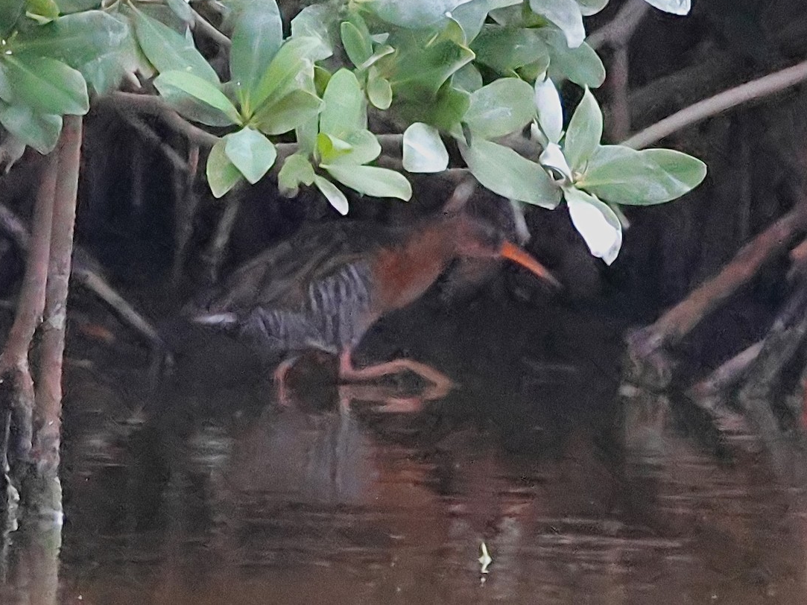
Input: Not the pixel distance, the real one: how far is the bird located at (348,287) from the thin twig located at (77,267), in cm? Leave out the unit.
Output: 28.1
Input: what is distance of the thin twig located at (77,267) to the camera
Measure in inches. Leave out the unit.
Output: 60.5
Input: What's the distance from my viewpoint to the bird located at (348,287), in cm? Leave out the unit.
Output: 169.1
